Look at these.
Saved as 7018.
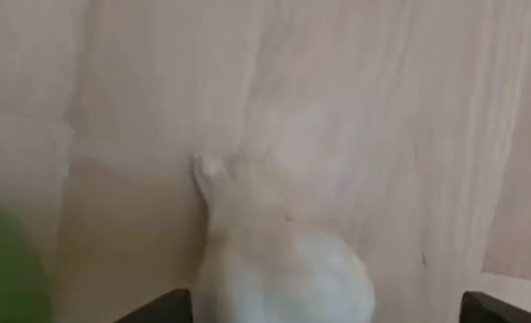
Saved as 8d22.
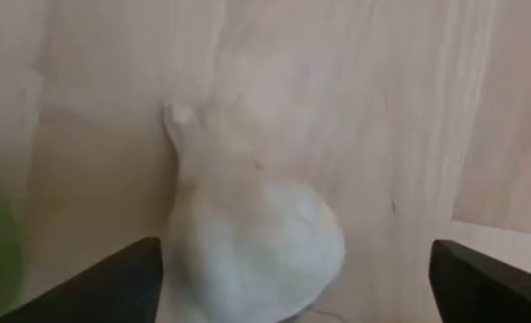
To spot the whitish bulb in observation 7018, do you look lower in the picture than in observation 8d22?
yes
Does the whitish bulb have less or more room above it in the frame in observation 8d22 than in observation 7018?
less
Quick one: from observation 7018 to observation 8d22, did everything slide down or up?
up
